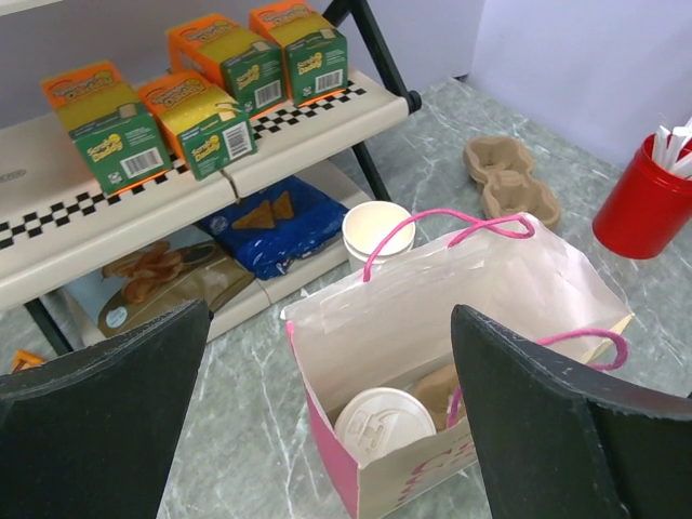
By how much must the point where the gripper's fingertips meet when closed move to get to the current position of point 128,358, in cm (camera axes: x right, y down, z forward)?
(-4.4, 0.4, -5.3)

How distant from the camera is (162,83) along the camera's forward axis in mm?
446

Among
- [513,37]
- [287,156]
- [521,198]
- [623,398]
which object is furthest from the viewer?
[513,37]

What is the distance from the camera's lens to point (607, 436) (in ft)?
0.20

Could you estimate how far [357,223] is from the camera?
0.53 m

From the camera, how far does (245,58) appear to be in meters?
0.44

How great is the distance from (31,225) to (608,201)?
2.408ft

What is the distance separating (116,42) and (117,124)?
243 mm

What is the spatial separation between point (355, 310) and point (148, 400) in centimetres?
23.0

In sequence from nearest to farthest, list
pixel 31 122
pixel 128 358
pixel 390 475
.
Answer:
pixel 128 358
pixel 390 475
pixel 31 122

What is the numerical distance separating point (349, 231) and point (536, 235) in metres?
0.24

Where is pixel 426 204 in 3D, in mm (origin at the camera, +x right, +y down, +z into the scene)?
(138, -97, 715)

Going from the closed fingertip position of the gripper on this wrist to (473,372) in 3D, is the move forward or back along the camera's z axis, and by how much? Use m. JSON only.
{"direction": "back", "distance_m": 0.026}

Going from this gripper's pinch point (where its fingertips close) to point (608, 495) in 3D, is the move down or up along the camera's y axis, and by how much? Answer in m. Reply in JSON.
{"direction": "down", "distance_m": 0.018}

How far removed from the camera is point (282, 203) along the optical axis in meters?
0.64

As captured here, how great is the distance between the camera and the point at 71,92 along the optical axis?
40.8 centimetres

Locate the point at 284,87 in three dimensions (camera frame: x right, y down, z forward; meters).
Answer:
(-0.070, -0.206, 0.496)

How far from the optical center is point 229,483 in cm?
46.1

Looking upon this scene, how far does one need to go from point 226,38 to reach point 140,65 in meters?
0.18

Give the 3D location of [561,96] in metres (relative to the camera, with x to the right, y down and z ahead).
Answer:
(0.429, -0.327, 0.829)

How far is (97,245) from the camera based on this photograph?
377 mm

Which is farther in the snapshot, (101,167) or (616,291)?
(616,291)

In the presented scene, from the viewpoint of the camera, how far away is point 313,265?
2.002 ft

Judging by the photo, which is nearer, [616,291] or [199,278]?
[199,278]

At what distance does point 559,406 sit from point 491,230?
26.7 cm

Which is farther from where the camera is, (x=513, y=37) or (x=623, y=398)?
(x=513, y=37)

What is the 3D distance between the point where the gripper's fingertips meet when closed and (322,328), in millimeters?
176
